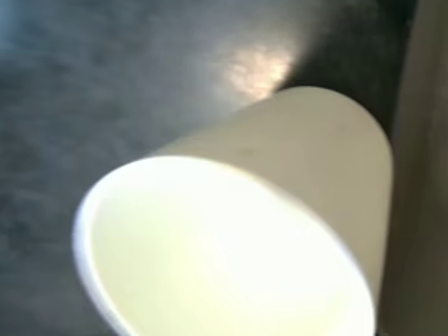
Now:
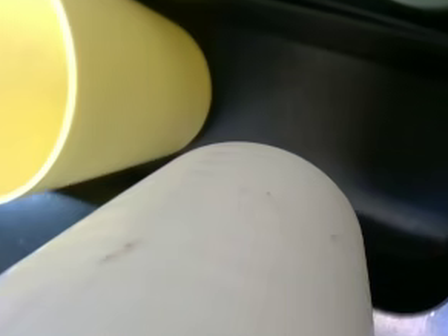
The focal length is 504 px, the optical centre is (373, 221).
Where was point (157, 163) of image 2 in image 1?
out of view
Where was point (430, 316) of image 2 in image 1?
out of view
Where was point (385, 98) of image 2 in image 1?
out of view
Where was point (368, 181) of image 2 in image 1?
out of view
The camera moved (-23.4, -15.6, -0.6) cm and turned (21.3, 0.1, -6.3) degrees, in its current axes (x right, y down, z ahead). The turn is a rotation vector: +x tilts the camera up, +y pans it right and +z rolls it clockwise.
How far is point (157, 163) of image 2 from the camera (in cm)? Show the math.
In image 1: out of view, so can't triangulate
Depth: about 21.5 cm
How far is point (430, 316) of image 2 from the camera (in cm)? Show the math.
In image 1: out of view, so can't triangulate
Depth: about 21.0 cm
